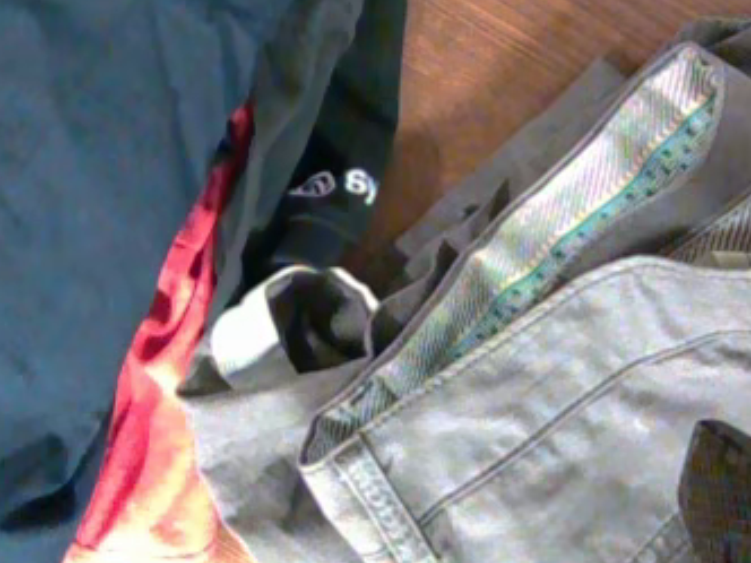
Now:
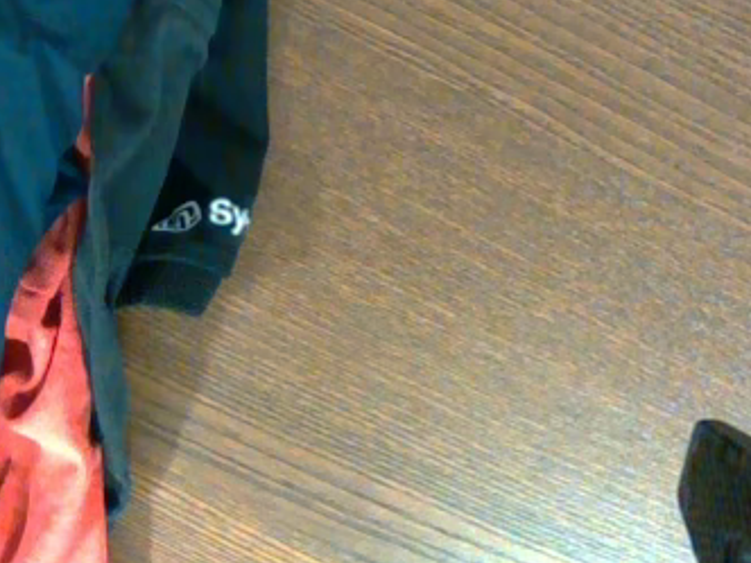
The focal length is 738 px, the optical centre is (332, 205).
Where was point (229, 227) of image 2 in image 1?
[363, 195]
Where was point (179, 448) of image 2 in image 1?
hidden
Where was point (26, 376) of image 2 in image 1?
[161, 322]
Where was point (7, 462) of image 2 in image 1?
[129, 403]
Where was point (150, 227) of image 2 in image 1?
[287, 191]
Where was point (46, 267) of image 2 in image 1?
[196, 224]
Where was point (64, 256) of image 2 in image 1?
[211, 215]
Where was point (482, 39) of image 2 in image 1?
[604, 44]
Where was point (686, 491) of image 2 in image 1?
on the gripper
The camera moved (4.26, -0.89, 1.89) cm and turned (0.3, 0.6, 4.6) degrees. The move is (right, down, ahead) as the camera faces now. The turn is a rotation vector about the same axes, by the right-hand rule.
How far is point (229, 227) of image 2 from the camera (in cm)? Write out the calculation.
Same point in image 1: (363, 195)
Lens distortion: small
With the camera's turn undone = (363, 195) rotated by (-0.3, -0.6, -4.6) degrees = (355, 197)
Shift in x = 355 - 229 = 126 px
Pixels from centre = 355 - 332 = 23 px
Depth = (focal length · move right - pixels from centre · move ahead) / shift = (738 · 4.26 - 23 · 1.89) / 126 = (3143.88 - 43.47) / 126 = 3100.41 / 126 = 24.6 cm
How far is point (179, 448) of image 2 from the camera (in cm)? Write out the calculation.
Same point in image 1: hidden, so can't triangulate
Estimated depth ≈ 27.0 cm
